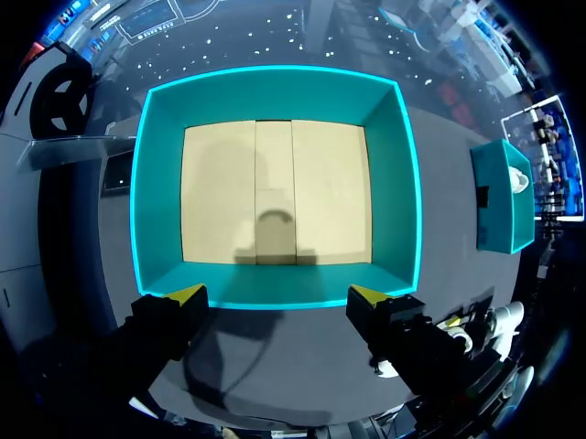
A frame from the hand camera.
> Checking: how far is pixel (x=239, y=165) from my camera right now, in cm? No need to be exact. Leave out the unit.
33
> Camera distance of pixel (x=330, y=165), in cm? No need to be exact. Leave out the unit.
33
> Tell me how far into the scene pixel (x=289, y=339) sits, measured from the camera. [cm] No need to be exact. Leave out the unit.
34
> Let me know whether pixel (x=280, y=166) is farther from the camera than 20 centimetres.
Yes
